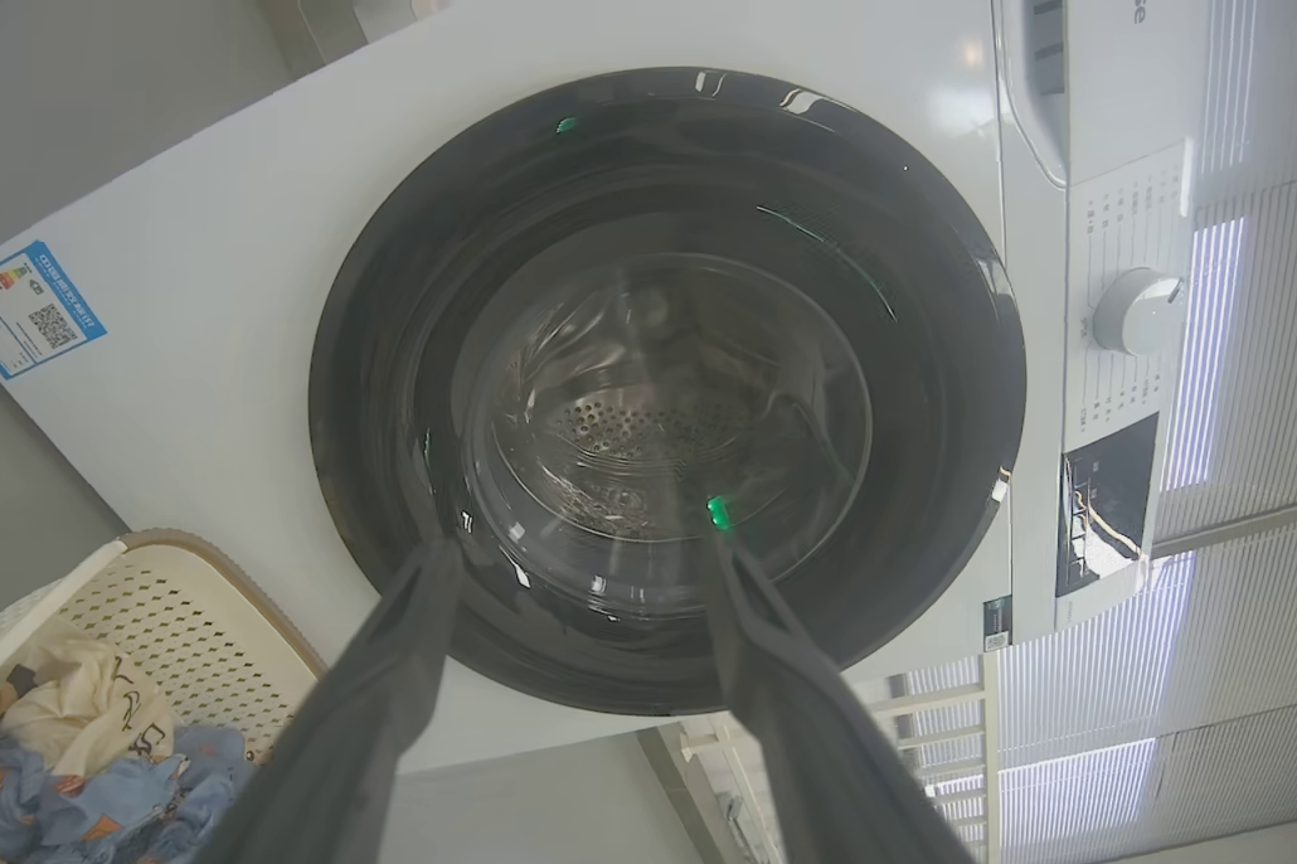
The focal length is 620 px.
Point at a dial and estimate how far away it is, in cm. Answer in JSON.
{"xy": [1133, 310], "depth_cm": 37.7}
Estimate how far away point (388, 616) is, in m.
0.086
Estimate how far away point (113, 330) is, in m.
0.406
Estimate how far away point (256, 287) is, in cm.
38.7
